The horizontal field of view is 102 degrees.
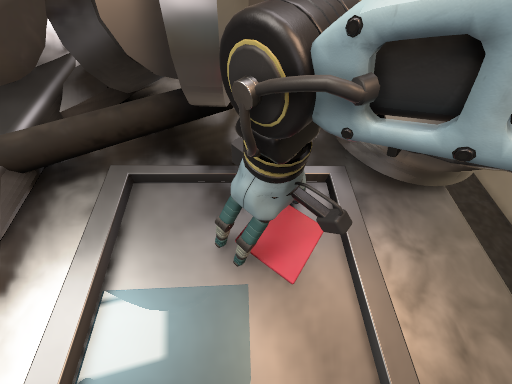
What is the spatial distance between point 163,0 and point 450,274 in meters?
0.498

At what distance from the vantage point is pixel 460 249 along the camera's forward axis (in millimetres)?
339

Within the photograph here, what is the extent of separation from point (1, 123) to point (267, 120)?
45.2 cm

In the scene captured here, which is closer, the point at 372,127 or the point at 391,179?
the point at 372,127

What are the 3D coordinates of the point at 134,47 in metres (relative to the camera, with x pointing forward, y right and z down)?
(0.276, -0.162, -0.192)

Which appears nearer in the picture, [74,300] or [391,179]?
[74,300]

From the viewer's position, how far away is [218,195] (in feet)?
1.122

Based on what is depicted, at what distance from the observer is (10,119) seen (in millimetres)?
325

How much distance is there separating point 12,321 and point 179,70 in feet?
1.179

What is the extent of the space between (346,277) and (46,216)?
45.8 cm

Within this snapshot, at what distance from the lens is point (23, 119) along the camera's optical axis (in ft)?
1.082

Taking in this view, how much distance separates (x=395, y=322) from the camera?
24.7cm

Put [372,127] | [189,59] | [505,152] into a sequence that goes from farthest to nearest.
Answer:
[189,59] → [372,127] → [505,152]

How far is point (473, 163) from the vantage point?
0.072m

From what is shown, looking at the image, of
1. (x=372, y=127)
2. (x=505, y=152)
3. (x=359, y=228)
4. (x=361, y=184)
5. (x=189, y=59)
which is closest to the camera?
(x=505, y=152)

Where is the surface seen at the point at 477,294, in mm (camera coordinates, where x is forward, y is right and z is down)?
(304, 325, 151)

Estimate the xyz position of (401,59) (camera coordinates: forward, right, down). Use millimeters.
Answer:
(73, 52, -47)

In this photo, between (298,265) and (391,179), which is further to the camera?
(391,179)

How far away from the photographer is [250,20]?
9.0 cm

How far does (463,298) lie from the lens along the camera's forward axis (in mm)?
300

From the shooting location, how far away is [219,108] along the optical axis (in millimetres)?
383

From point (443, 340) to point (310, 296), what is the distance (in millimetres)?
183

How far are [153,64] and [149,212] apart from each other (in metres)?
0.216
